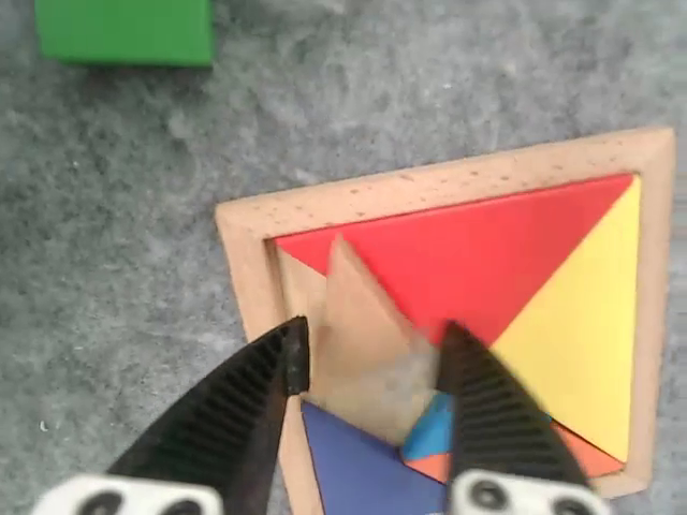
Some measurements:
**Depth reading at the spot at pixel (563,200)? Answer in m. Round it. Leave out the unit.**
0.13

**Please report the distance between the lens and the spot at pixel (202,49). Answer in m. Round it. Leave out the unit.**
0.11

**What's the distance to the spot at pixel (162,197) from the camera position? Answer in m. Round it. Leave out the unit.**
0.13

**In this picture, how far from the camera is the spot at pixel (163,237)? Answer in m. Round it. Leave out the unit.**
0.13

